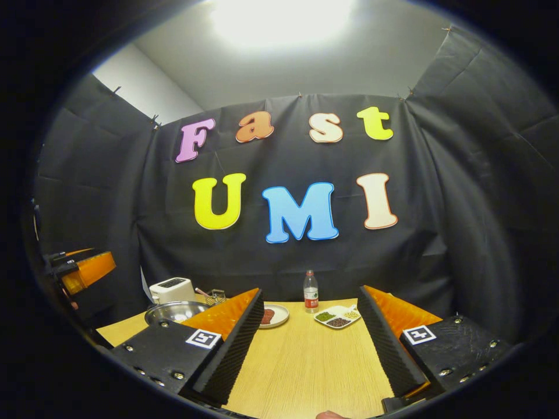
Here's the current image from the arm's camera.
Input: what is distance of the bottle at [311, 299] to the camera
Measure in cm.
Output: The z-distance from the camera to the bottle at [311, 299] is 68.2 cm.
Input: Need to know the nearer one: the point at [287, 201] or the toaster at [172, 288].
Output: In the comparison between the point at [287, 201] and the toaster at [172, 288], the closer to the camera is the toaster at [172, 288].
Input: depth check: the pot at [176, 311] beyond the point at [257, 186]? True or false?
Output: false
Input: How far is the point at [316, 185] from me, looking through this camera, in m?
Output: The range from the camera to the point at [316, 185] is 0.904 m.
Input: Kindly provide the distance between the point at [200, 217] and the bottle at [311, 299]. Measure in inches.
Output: The Euclidean distance from the point at [200, 217] to the bottle at [311, 299] measures 29.1 in.
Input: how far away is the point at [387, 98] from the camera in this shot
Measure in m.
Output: Measured from the camera, the point at [387, 98] is 0.959 m away.
